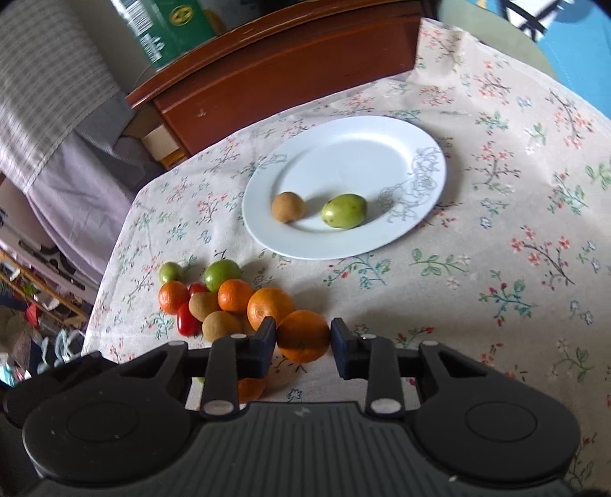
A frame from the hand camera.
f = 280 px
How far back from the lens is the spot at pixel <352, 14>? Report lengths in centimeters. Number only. 27.3
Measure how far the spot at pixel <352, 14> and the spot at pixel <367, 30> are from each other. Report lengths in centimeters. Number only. 3.3
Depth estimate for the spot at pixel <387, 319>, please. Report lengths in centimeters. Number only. 18.2
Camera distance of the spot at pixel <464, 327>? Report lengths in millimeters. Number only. 156
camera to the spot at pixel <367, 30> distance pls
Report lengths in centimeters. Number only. 29.3
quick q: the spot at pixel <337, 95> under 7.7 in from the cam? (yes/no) No
